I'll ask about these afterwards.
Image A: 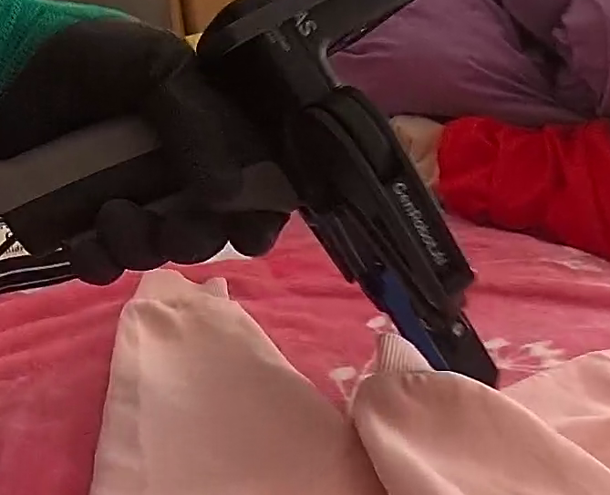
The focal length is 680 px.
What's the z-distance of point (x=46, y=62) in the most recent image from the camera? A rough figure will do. Roughly 23 cm.
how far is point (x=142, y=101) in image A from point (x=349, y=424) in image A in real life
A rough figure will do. Roughly 15 cm.
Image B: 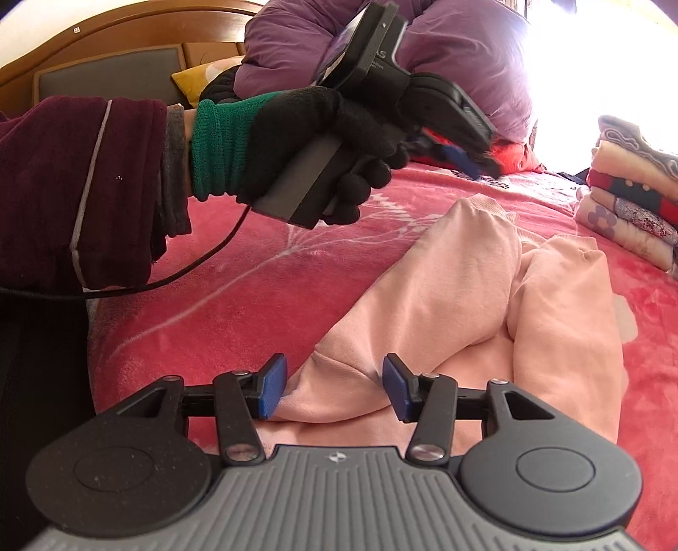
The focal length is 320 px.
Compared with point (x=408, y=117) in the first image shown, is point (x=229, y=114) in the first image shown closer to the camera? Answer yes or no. Yes.
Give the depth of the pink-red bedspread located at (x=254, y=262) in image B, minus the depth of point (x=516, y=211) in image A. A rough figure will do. -42 cm.
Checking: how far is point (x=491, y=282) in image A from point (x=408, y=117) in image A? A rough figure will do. Roughly 37 cm.
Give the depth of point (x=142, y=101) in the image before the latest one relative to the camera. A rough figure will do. Roughly 24 cm.
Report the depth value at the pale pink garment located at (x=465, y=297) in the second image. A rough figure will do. Roughly 20 cm.
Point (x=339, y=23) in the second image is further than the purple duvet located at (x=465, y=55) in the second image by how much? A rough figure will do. Roughly 17 cm.
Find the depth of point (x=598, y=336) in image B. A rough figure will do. Roughly 16 cm.
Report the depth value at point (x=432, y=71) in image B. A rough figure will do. Roughly 52 cm.
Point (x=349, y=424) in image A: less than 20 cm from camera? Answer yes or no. No.
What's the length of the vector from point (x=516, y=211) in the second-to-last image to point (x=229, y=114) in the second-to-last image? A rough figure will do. Roughly 49 cm.
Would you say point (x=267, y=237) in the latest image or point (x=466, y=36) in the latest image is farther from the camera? Point (x=466, y=36) in the latest image.
